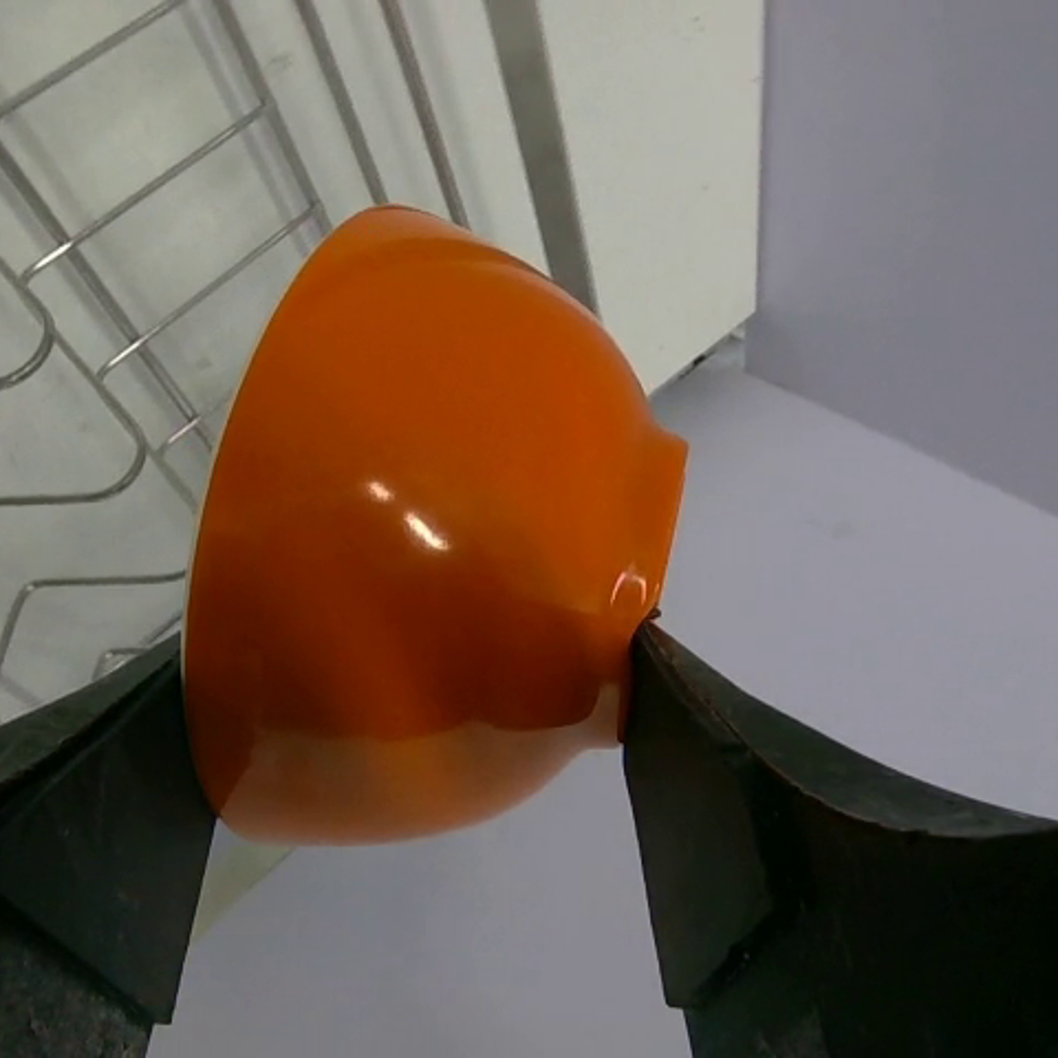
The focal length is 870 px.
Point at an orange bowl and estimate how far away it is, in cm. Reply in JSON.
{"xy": [435, 523], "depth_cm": 10.9}
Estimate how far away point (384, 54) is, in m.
0.244
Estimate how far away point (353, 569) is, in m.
0.107
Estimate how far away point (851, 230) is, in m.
0.377
